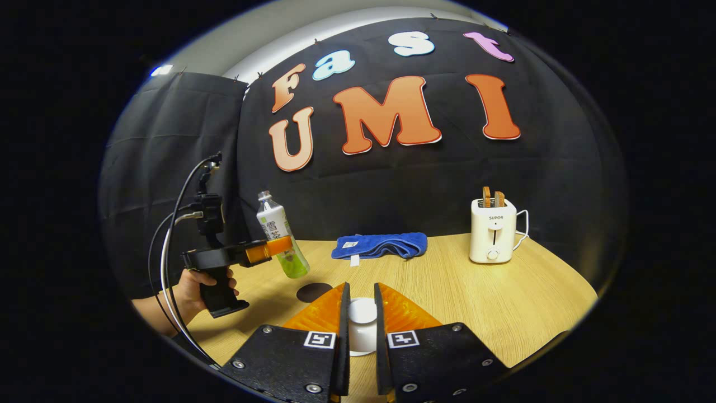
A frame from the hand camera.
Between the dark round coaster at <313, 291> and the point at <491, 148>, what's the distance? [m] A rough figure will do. 0.72
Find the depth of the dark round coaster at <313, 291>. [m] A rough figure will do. 0.39
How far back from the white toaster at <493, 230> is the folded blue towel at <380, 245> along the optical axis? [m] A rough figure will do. 0.25
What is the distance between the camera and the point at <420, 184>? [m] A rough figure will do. 0.60
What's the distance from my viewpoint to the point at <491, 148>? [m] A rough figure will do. 0.44
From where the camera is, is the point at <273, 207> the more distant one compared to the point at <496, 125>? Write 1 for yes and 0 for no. 0
